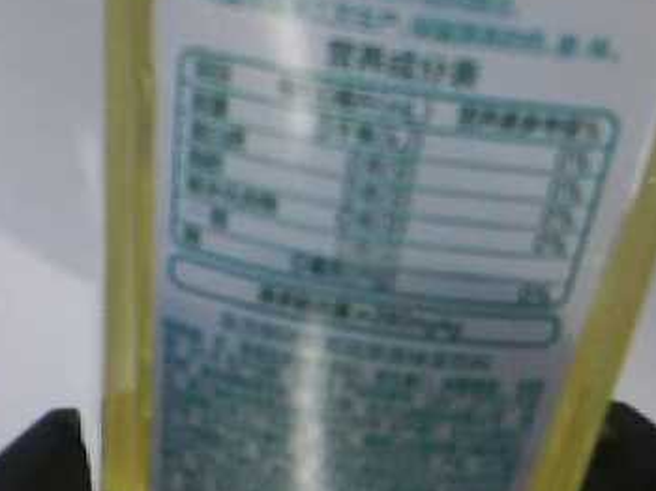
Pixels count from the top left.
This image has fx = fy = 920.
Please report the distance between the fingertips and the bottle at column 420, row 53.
About 6.4 centimetres straight-line.
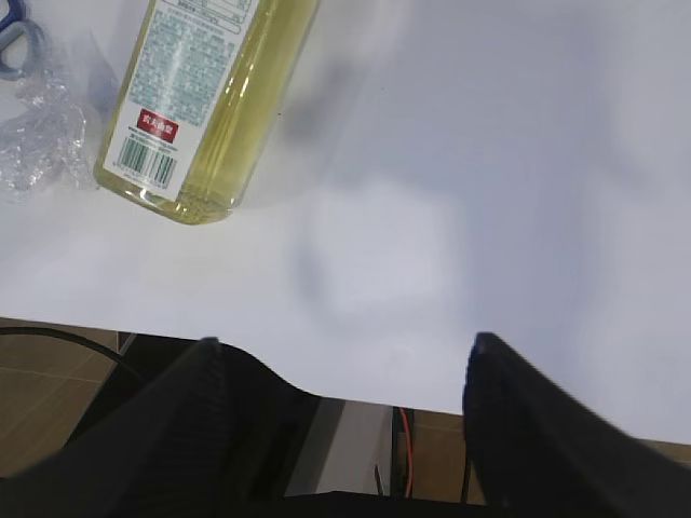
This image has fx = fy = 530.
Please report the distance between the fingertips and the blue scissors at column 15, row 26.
About 29.0 centimetres straight-line.
